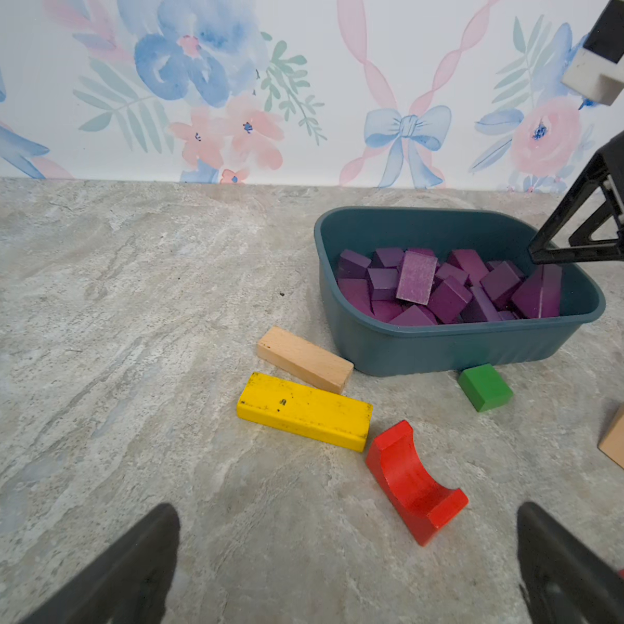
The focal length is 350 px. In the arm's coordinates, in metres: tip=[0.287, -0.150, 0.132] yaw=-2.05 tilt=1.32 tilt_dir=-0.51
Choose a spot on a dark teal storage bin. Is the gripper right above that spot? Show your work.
Dark teal storage bin: pixel (451, 345)
Where the gripper would land: (314, 618)
Offset right in the image ≈ 0.087 m
Offset up in the image ≈ 0.143 m
Image right, in the arm's axes = (cos(yaw), sin(yaw)) = (cos(-2.05), sin(-2.05)) = (-0.461, -0.887)
Image up, in the arm's axes = (-sin(yaw), cos(yaw)) = (0.887, -0.461)
Move = offset right × image right + offset up × image up = 0.087 × (-0.461, -0.887) + 0.143 × (0.887, -0.461) = (0.087, -0.143) m
New position = tip + move = (0.287, -0.150) + (0.087, -0.143) = (0.374, -0.293) m
Length of the move = √(0.087² + (-0.143)²) = 0.167 m
Lined up (within 0.02 m)? 0.167 ≥ 0.02, so no
